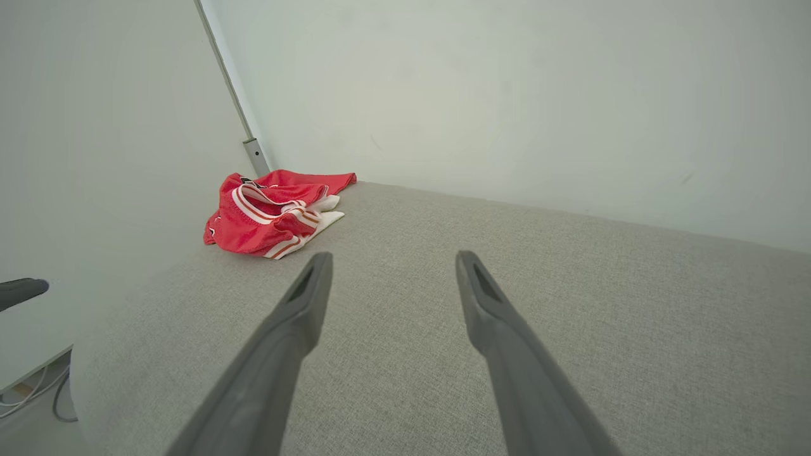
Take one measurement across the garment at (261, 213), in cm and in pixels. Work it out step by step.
Real span ≈ 16.1 cm
Edge pixels: (216, 211), (341, 217)
Span in the image = sqrt((341 - 216)^2 + (217 - 211)^2) = 125 px
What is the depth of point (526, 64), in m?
0.460
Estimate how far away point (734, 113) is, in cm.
34.9
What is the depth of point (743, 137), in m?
0.355
